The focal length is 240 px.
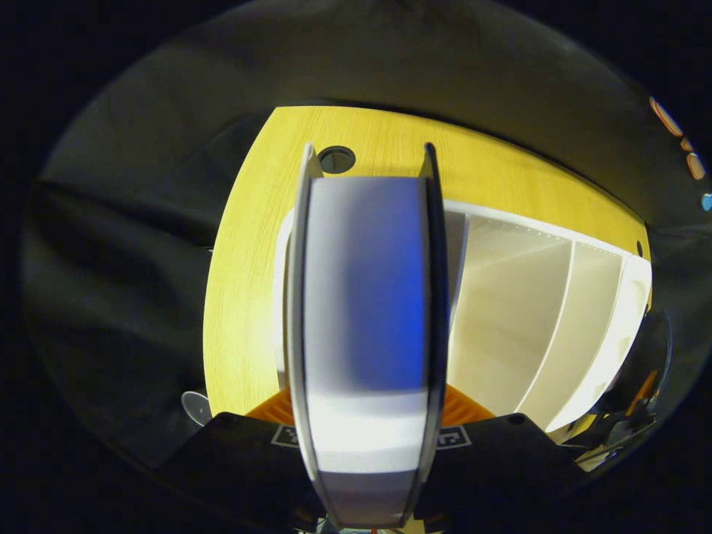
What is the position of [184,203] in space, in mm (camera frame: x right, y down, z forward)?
(-339, -141, 362)

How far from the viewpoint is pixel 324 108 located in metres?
0.31

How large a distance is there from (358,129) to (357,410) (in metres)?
0.38

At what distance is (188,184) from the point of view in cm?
33.1

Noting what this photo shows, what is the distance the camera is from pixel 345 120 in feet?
1.00

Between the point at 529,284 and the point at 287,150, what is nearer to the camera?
the point at 529,284

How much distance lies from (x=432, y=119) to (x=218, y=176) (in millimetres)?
401

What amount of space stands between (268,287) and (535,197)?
1.420ft

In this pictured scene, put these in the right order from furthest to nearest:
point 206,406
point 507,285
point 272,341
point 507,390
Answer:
point 206,406, point 272,341, point 507,285, point 507,390

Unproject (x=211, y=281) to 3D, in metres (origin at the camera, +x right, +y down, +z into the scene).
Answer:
(-0.188, 0.020, 0.266)

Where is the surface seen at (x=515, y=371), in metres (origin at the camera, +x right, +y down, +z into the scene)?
(0.124, 0.093, 0.138)

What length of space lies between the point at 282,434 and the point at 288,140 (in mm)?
378

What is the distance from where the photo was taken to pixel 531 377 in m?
0.12

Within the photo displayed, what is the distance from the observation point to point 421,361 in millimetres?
65

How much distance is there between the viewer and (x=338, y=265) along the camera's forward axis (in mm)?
73

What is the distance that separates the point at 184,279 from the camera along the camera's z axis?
0.47 metres

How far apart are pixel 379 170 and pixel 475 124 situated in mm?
197

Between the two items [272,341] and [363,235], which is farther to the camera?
[272,341]

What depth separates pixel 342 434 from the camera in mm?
61

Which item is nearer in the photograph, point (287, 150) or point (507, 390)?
point (507, 390)

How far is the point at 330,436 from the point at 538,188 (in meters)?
0.46

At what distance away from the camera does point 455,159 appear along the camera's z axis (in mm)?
300

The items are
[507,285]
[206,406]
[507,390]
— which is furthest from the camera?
[206,406]
